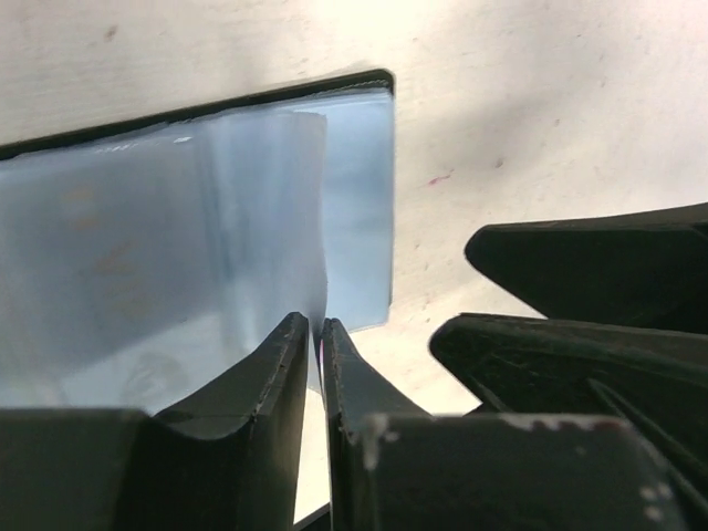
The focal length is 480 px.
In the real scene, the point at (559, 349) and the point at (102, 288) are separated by 122 mm, point to point.
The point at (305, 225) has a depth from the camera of 158 mm.
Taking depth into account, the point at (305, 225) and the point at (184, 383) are 72 mm apart.
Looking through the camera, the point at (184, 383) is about 168 mm away.
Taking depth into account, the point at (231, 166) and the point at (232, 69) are 28 mm apart.
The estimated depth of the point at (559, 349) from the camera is 106 mm.
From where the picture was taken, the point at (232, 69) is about 138 mm away.
